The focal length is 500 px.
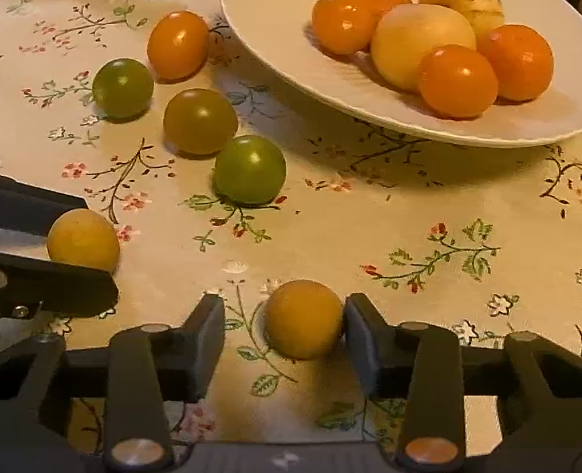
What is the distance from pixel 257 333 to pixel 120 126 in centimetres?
12.2

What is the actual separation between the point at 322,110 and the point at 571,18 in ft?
0.541

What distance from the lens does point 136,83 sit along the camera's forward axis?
213 mm

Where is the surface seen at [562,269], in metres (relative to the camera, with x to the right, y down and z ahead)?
(0.107, 0.015, 0.177)

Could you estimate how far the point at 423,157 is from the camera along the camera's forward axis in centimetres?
21.7

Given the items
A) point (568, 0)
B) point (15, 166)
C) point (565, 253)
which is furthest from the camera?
point (568, 0)

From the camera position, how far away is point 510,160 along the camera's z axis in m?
0.208

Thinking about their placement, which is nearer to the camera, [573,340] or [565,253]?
[573,340]

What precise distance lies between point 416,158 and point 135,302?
0.440ft

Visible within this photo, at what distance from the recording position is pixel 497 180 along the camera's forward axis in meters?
0.202

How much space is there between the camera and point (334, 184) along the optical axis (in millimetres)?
207

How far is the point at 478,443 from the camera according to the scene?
137 millimetres

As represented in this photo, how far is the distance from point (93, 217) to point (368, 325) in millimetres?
99

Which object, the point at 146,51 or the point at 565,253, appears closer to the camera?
the point at 565,253

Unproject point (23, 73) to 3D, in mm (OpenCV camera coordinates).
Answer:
(-152, -89, 242)

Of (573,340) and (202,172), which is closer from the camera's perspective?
(573,340)

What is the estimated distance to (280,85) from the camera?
0.245 metres

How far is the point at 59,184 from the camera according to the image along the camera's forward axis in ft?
0.651

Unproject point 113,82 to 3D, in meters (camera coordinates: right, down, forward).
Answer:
(-0.082, -0.070, 0.210)

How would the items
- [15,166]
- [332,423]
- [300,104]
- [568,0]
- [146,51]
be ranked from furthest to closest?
[568,0] > [146,51] > [300,104] > [15,166] > [332,423]

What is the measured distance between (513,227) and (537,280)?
0.025m

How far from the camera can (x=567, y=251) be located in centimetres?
18.1

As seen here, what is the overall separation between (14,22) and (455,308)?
311mm
